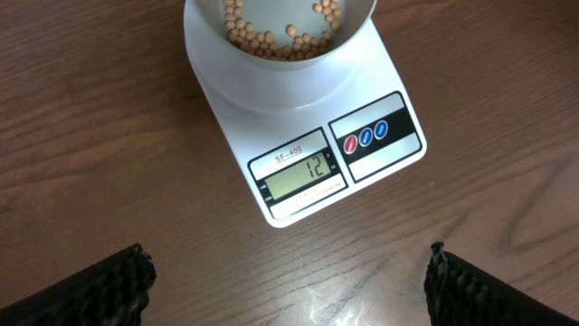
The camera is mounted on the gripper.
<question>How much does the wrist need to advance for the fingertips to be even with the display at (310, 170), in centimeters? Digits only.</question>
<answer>14.3</answer>
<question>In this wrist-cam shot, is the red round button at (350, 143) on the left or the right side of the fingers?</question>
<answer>right</answer>
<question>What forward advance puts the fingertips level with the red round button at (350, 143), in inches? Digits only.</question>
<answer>6.1</answer>
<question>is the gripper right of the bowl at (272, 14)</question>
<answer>Yes</answer>
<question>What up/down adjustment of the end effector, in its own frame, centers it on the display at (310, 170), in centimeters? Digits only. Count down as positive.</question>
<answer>+3.9</answer>
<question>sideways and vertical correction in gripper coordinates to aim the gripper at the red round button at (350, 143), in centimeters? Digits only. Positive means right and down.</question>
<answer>[+4.9, +2.0]</answer>
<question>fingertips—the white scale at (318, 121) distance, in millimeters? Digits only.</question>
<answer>160</answer>
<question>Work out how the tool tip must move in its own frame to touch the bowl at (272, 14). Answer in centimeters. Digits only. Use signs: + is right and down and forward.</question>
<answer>[-1.4, -7.6, +17.7]</answer>
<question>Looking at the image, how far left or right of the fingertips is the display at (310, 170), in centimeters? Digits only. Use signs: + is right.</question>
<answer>+1.6</answer>
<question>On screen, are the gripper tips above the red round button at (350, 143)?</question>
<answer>No</answer>
